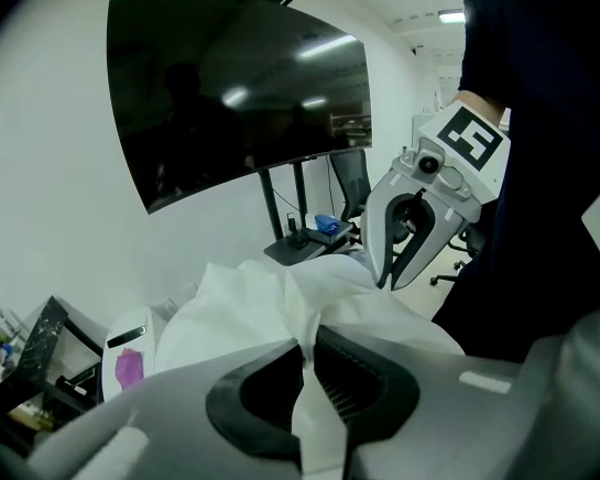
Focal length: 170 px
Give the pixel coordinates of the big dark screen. (239,99)
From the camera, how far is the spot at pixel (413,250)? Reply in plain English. It's roughly 5.3 inches from the lens.
